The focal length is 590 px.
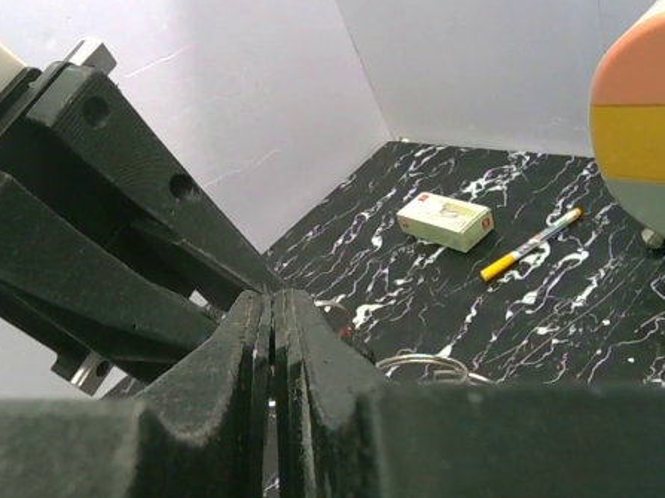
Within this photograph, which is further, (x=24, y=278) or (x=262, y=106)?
(x=262, y=106)

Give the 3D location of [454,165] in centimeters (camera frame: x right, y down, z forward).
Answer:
(18.1, -12.5, 88.7)

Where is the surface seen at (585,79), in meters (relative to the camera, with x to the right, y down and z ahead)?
(0.310, -0.209, 0.733)

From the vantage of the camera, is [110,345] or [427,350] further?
[427,350]

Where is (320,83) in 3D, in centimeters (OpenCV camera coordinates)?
(-2.0, -27.1, 95.2)

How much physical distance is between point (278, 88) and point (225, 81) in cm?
9.4

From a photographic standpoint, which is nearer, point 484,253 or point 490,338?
point 490,338

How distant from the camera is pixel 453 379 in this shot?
578mm

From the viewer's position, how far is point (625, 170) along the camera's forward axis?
0.552 m

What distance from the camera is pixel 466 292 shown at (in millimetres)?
668

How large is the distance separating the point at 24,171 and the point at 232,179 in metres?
0.751

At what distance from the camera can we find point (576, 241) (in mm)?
661

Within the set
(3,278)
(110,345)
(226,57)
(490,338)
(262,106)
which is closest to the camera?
(3,278)

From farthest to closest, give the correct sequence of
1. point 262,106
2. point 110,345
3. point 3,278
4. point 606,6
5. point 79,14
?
point 262,106 > point 79,14 > point 606,6 > point 110,345 > point 3,278

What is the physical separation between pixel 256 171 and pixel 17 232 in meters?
0.788

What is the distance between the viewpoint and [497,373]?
0.565 meters

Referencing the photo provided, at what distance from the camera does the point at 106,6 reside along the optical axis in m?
0.722

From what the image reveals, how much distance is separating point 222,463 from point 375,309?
25.35 inches

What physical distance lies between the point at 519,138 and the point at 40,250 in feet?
2.640

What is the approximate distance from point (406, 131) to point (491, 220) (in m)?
0.345

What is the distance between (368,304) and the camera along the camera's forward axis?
0.717 metres

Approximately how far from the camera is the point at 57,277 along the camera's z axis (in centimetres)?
14.6

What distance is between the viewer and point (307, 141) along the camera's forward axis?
964 millimetres
